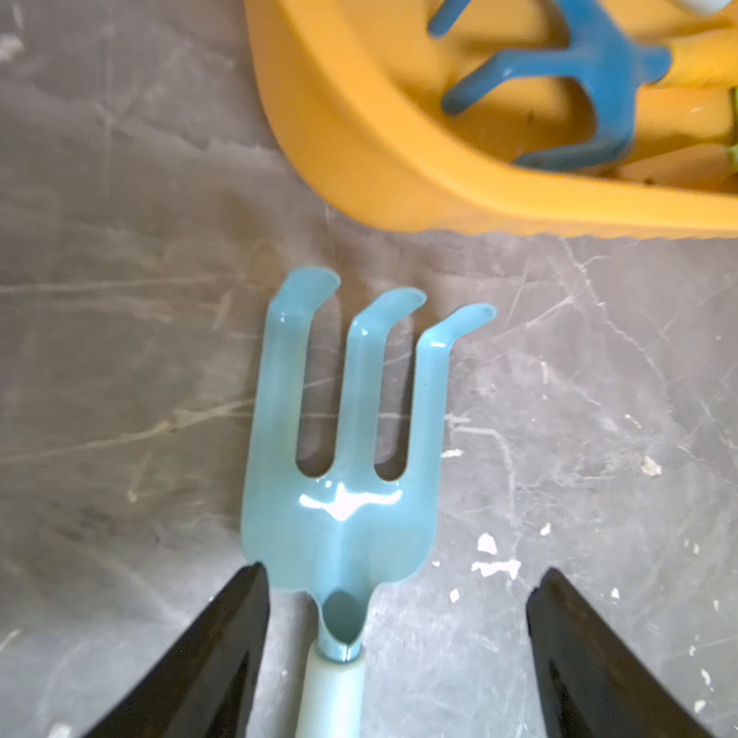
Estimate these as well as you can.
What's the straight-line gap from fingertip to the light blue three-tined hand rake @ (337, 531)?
4.1 cm
